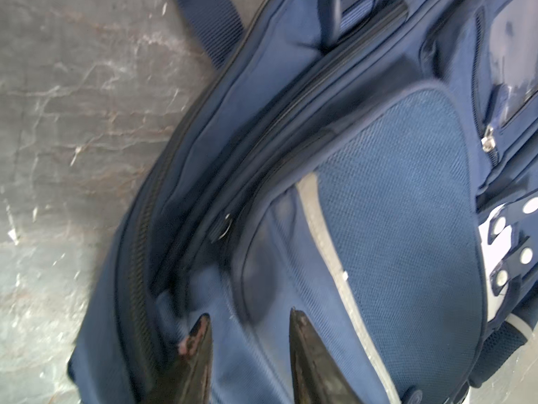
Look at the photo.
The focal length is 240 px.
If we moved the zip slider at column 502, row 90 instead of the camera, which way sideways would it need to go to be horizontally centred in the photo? left
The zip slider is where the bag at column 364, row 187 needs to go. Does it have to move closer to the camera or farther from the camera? farther
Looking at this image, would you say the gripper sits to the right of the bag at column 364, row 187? no
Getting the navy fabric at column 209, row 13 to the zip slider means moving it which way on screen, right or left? right
